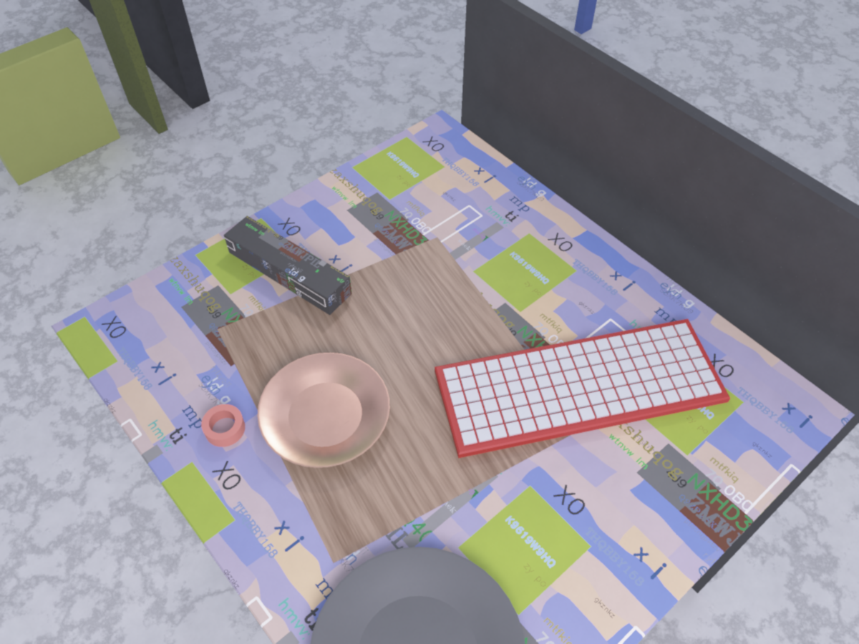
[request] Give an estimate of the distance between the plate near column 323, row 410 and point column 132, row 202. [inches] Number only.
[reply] 67.0
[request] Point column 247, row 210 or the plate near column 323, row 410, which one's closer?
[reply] plate near column 323, row 410
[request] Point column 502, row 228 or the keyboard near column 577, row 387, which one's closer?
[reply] keyboard near column 577, row 387
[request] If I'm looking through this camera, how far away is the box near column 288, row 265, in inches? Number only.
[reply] 41.9
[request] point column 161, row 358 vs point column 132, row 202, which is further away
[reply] point column 132, row 202
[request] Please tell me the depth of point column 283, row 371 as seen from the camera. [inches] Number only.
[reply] 38.8
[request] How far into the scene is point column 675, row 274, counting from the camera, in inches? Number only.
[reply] 46.5
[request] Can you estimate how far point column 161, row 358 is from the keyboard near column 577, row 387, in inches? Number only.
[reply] 21.7
